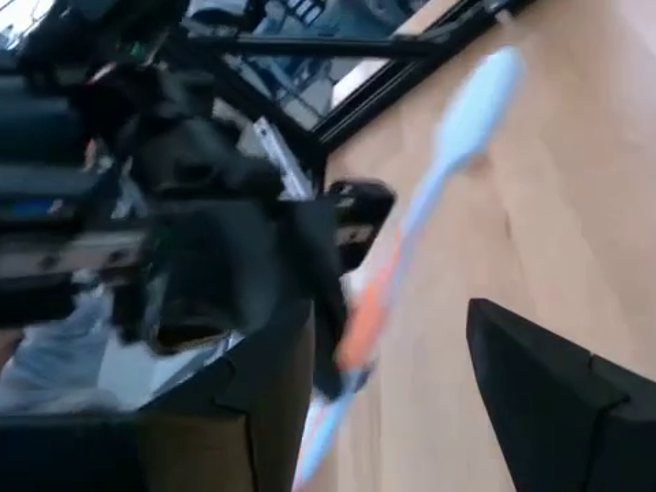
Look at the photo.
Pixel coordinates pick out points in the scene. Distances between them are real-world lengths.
the spot at (278, 446) / the spot at (565, 122) distance	0.362 m.
distance from camera to the spot at (492, 44)	0.473 m.
the spot at (480, 51) to the spot at (591, 414) dist	0.508 m.
